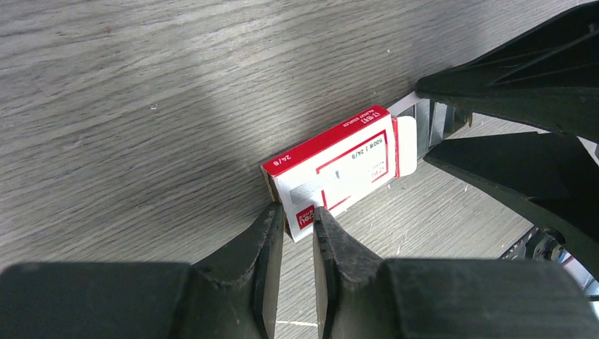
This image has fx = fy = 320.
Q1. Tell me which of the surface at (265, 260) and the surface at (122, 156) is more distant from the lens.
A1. the surface at (122, 156)

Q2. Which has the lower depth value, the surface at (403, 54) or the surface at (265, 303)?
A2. the surface at (265, 303)

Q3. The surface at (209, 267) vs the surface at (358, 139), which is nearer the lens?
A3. the surface at (209, 267)

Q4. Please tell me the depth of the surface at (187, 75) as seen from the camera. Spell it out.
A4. one hundred eleven millimetres

